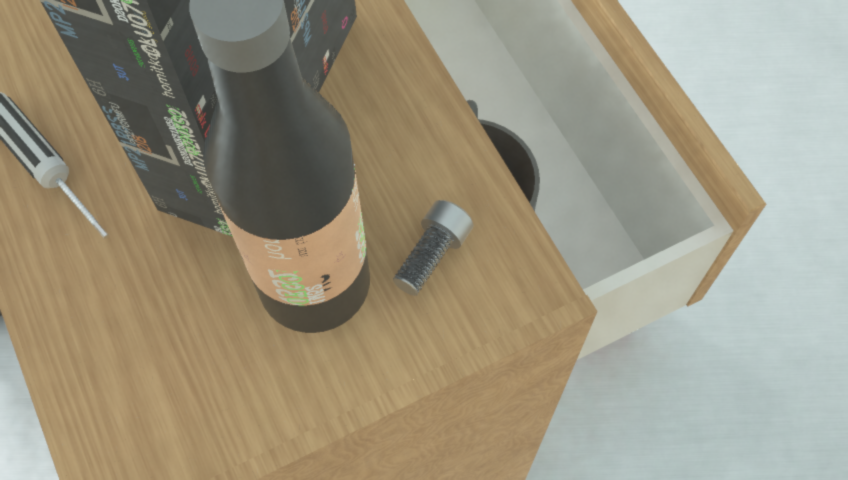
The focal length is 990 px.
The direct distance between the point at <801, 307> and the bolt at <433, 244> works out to 67.2 cm.
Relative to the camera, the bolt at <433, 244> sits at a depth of 51.4 cm.
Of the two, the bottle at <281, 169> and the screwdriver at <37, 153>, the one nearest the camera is the bottle.
